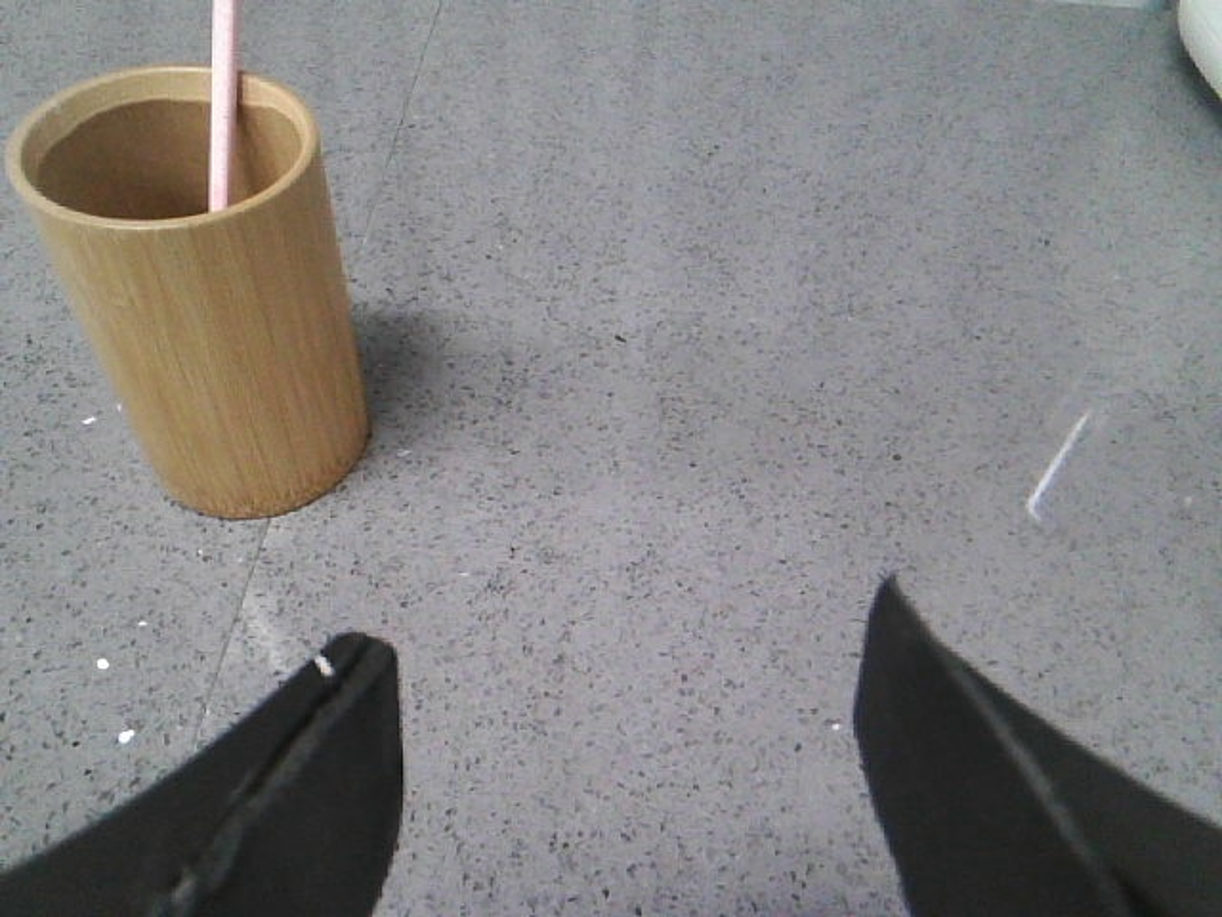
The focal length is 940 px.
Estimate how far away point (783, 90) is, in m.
0.557
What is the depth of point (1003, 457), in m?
0.384
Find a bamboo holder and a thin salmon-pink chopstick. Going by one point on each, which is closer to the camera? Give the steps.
Bamboo holder: at (201, 285), depth ≈ 25.8 cm
Thin salmon-pink chopstick: at (220, 107), depth ≈ 28.6 cm
Depths: 25.8 < 28.6
Closer: bamboo holder
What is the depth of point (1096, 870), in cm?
6.4
